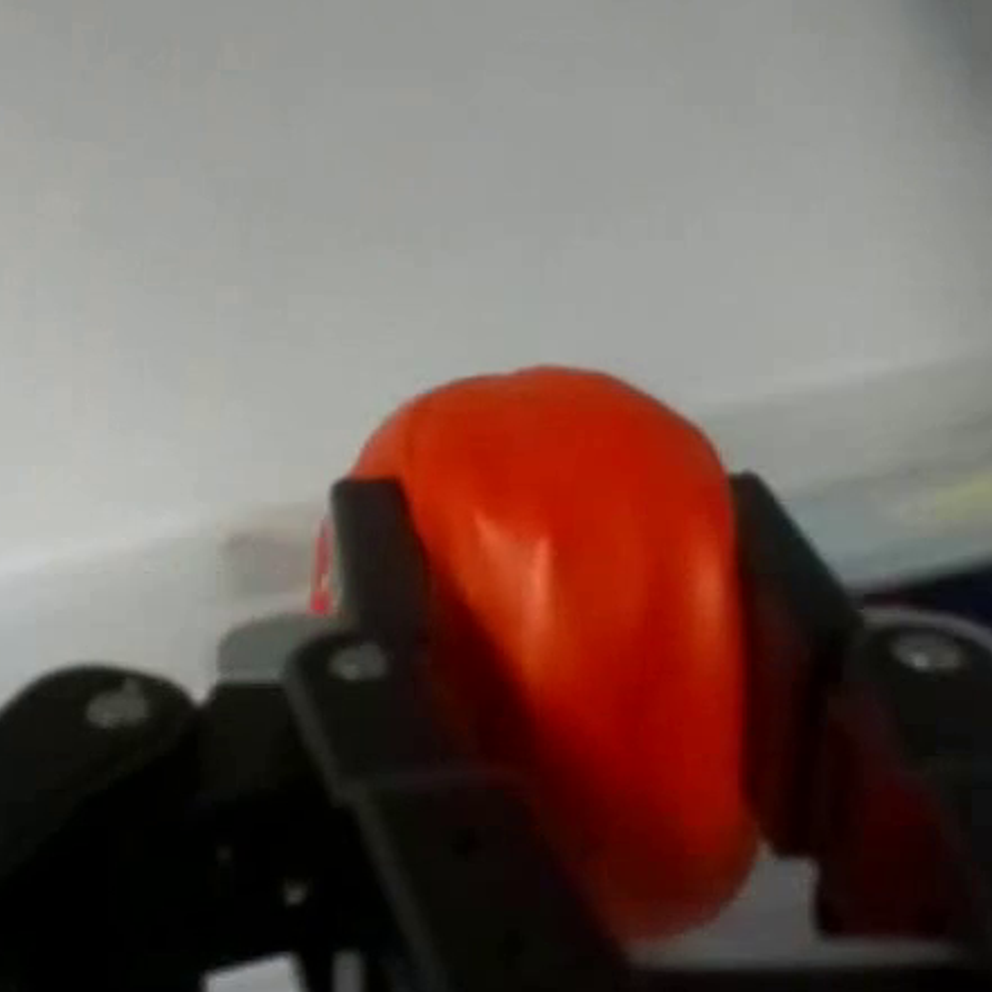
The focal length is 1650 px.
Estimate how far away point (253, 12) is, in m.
0.289
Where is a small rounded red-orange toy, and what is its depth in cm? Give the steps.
Position in the image: (590, 624)
Edge pixels: (497, 376), (725, 903)
Span in pixels = sqrt((725 - 497)^2 + (903 - 376)^2) = 574 px
Actual span ≈ 5.3 cm
Distance = focal length * actual span / span in pixels = 1650 * 5.3 / 574 = 15.2 cm
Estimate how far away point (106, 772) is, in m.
0.111
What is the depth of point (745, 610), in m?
0.147
